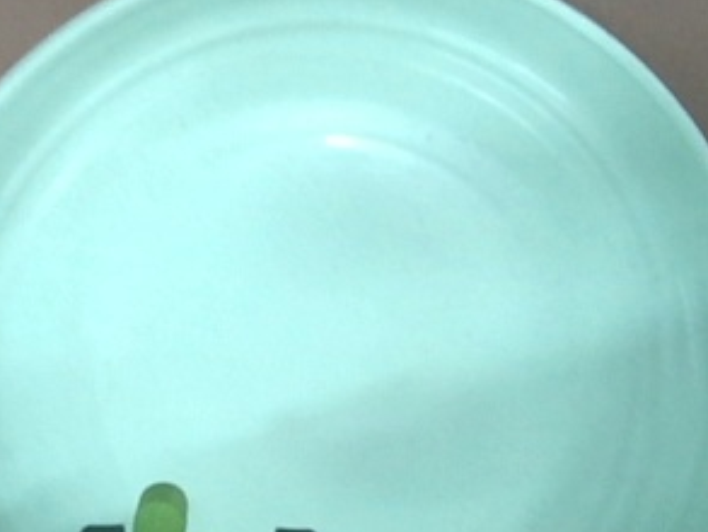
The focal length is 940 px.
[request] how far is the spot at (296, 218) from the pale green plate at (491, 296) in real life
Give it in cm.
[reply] 5 cm
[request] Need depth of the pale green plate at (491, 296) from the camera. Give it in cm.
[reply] 22 cm
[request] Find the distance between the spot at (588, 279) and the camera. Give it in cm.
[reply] 22 cm
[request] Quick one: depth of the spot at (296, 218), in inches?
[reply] 8 in
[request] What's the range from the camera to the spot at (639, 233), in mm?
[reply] 219 mm
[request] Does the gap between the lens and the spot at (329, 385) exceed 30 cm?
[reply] No
